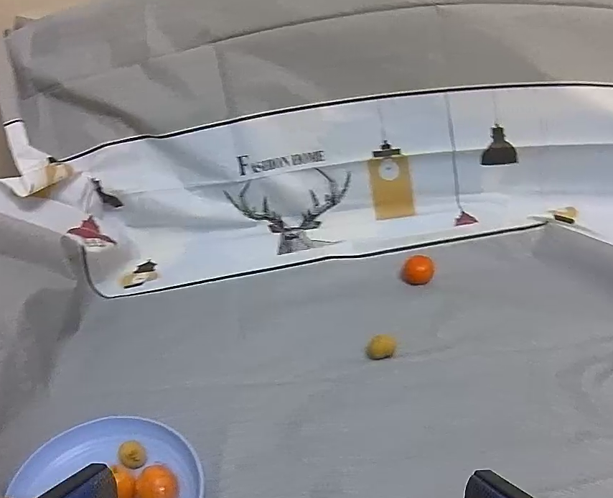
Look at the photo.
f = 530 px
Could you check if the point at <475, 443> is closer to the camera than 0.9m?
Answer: Yes.
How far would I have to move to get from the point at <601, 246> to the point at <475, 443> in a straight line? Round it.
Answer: It's about 0.34m.
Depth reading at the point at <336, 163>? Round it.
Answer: Close to 0.80m.
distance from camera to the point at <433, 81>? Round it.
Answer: 0.74m.
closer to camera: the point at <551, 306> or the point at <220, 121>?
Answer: Should be the point at <551, 306>.
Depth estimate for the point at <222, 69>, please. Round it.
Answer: 0.76m from the camera.
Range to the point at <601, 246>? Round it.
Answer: Close to 0.63m.
